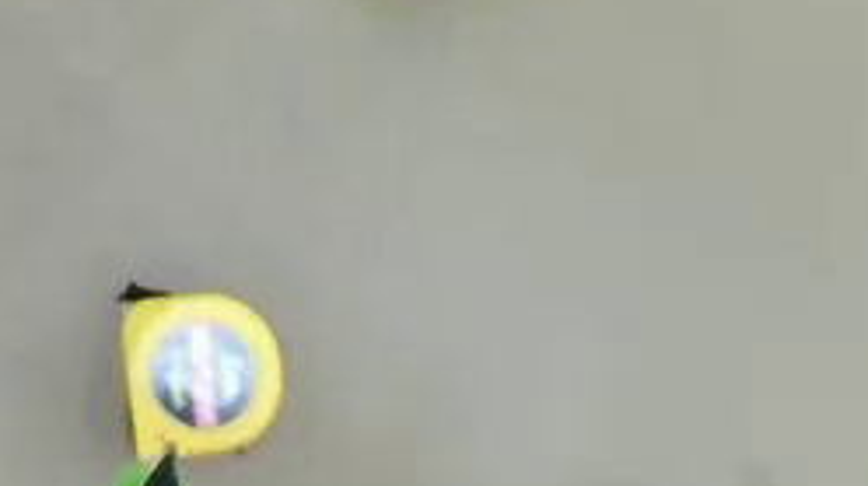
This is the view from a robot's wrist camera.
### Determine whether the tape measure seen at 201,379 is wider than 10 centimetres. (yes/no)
no

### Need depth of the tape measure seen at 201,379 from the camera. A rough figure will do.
approx. 18 inches

